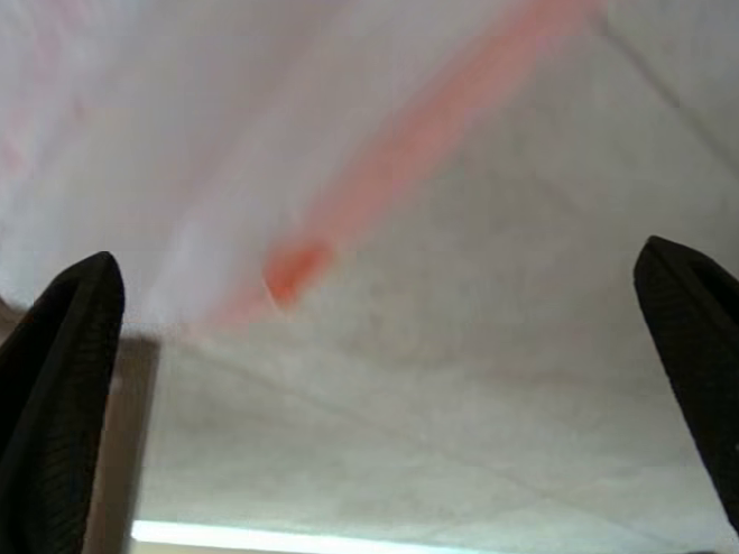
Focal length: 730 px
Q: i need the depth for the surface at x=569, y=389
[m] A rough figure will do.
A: 0.52 m
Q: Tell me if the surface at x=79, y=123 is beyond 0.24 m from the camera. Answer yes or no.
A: yes
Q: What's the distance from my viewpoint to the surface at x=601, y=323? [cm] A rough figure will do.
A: 46 cm
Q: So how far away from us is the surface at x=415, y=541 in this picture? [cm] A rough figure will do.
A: 76 cm
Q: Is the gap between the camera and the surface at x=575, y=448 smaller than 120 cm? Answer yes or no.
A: yes
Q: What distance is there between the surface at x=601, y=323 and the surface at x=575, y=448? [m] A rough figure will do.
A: 0.18 m
